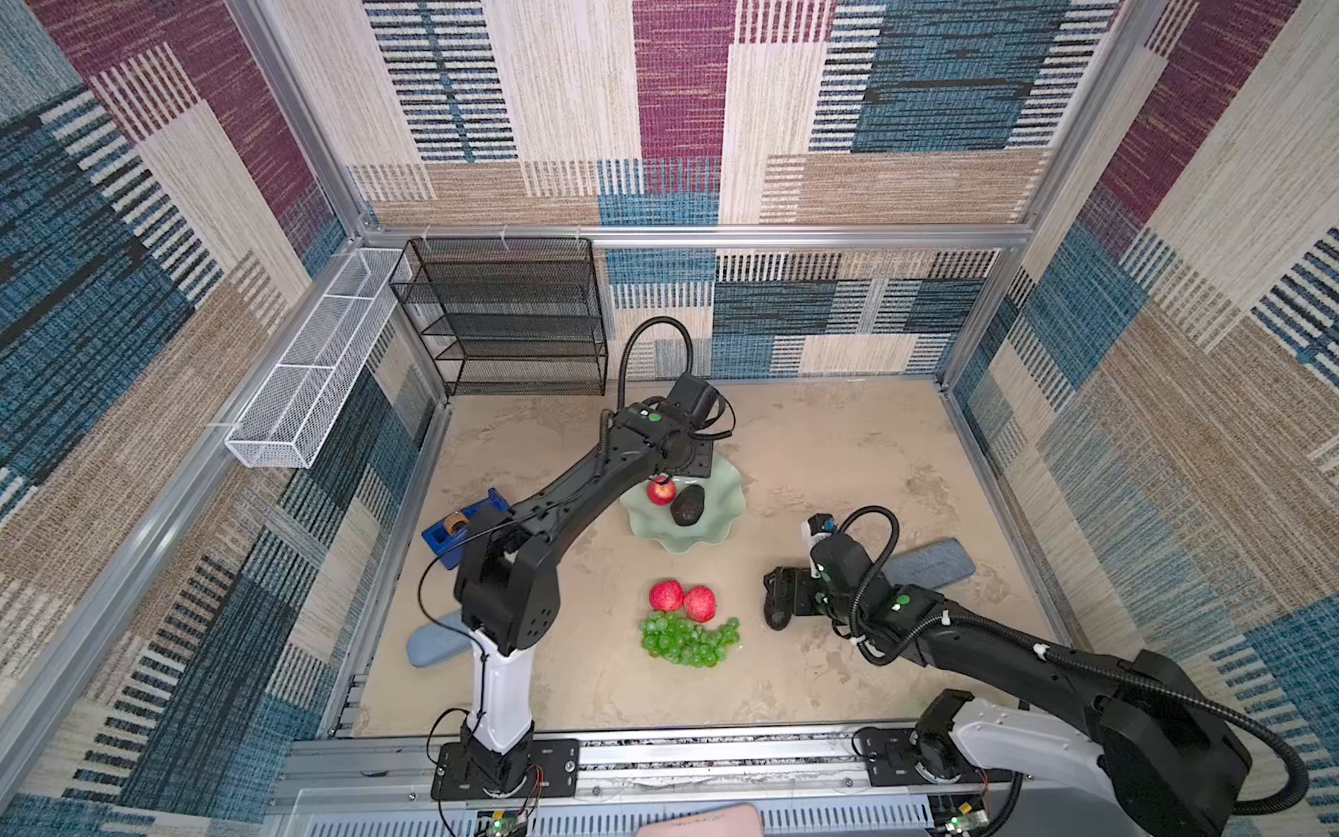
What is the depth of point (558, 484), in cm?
55.7
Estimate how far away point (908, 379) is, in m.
1.269
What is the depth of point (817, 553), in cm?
69.2
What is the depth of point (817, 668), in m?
0.838
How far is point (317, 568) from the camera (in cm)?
84.0
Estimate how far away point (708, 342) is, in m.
1.203
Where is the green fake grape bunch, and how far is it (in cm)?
(671, 635), 82.7 cm
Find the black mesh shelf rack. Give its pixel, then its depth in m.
(500, 315), 1.131 m
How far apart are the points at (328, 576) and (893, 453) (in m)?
1.068
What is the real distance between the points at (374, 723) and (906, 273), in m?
1.219
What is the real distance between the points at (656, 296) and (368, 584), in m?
0.781
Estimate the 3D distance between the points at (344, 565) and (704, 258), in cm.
85.0
